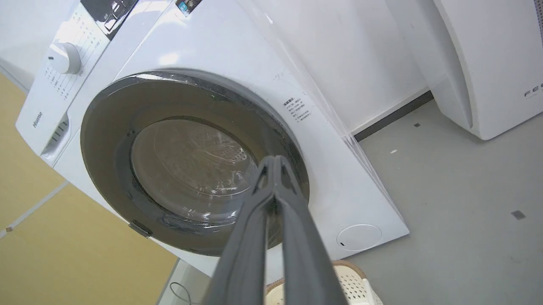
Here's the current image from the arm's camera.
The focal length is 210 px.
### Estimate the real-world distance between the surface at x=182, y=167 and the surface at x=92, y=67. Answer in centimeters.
26.4 cm

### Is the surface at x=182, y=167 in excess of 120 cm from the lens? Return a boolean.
false

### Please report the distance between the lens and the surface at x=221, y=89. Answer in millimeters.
318 mm

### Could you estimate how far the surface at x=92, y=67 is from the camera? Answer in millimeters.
370 mm

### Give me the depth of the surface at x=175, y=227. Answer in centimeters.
54.9 cm

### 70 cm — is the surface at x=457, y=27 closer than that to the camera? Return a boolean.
true

